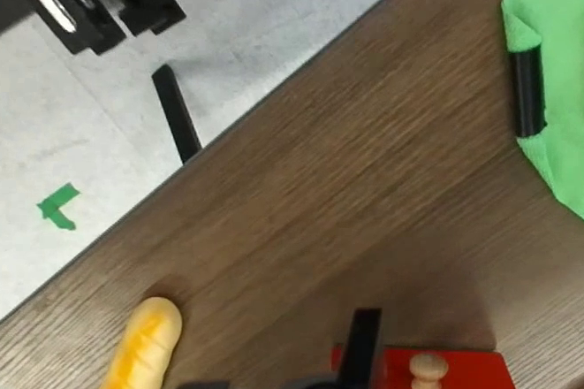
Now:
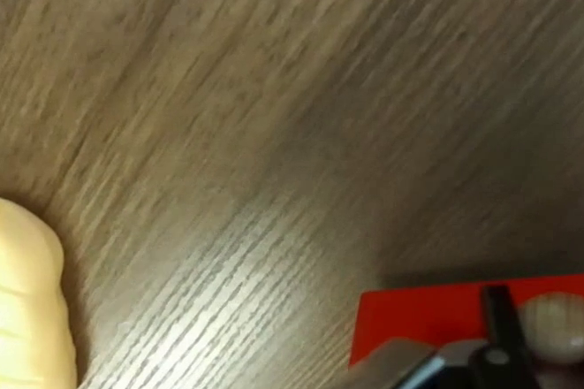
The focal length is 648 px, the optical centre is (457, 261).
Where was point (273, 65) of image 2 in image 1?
[321, 262]
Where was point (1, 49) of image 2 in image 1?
[195, 234]
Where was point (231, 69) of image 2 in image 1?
[301, 260]
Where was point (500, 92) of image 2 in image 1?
[419, 290]
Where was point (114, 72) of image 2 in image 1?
[245, 252]
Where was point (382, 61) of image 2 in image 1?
[370, 269]
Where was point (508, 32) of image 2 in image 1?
[428, 267]
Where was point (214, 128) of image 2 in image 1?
[283, 283]
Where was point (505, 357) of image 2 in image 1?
on the gripper
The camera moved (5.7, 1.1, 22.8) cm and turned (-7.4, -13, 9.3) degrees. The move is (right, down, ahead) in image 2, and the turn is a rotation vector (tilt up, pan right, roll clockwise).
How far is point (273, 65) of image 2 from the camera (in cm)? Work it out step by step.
Match in image 1: (321, 262)
Lens distortion: small
With the camera's turn undone = (321, 262) rotated by (7.4, 13, -9.3) degrees = (464, 189)
Shift in x = 464 - 273 = 191 px
Pixels from centre = 464 - 457 = 7 px
Depth = (focal length · move right - pixels from centre · move ahead) / shift = (648 · 5.7 - 7 · 22.8) / 191 = (3693.6 - 159.6) / 191 = 3534 / 191 = 18.5 cm
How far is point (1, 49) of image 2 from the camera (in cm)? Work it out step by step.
Match in image 1: (195, 234)
Lens distortion: small
With the camera's turn undone = (195, 234) rotated by (7.4, 13, -9.3) degrees = (345, 183)
Shift in x = 345 - 1 = 344 px
Pixels from centre = 345 - 457 = -112 px
Depth = (focal length · move right - pixels from centre · move ahead) / shift = (648 · 5.7 - (-112) · 22.8) / 344 = (3693.6 - (-2553.6)) / 344 = 6247.2 / 344 = 18.2 cm
